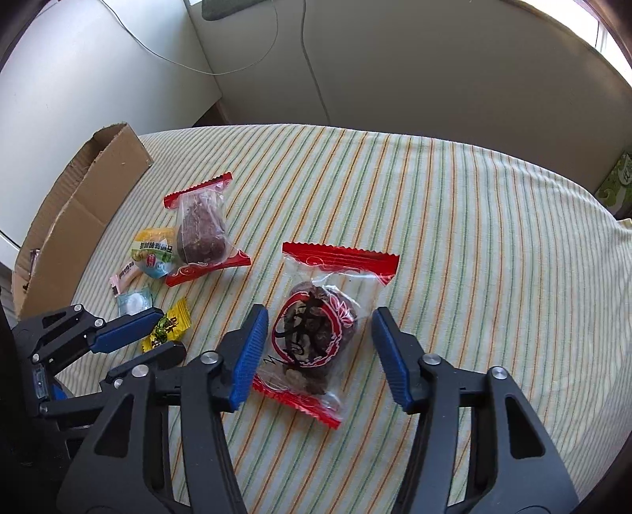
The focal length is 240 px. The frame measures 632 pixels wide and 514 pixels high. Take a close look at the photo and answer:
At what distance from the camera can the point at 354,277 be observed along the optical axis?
108 mm

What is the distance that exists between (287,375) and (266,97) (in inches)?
24.75

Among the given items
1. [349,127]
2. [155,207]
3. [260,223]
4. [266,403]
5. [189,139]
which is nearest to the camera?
[266,403]

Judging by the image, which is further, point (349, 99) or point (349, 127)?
point (349, 127)

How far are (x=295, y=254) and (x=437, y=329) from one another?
8.2 cm

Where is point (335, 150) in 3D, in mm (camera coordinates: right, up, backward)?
(14, 78, -181)

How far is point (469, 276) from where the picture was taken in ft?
0.39

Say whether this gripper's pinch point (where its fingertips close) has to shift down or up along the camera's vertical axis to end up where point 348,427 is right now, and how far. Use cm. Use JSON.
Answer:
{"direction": "down", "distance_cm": 5.0}

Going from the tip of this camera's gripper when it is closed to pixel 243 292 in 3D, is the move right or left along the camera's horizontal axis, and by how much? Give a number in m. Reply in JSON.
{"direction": "left", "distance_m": 0.044}

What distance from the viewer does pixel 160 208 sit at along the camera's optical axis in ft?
0.61

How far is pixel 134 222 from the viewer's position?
0.605 feet

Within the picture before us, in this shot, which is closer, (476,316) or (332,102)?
(476,316)

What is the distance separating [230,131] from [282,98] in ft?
1.27

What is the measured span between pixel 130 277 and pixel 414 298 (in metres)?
0.20

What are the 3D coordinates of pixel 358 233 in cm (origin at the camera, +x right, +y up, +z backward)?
(2.4, 0.9, -14.3)

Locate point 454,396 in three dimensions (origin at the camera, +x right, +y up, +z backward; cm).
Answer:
(4.0, -4.3, -5.3)

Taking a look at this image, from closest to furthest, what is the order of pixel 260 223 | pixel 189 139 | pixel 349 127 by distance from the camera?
pixel 260 223
pixel 189 139
pixel 349 127

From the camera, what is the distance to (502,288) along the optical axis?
111 mm

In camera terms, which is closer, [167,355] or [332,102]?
[167,355]

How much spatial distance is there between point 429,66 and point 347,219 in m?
0.44

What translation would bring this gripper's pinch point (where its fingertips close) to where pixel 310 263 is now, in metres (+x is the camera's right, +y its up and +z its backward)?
(-0.004, 0.030, 0.019)

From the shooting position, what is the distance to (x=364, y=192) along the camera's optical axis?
6.19 inches

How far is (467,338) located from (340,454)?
0.289 feet

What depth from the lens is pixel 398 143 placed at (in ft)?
0.57

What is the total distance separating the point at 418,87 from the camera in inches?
15.36

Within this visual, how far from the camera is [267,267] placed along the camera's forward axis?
14.2 centimetres

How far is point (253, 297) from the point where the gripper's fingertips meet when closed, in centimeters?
3.9
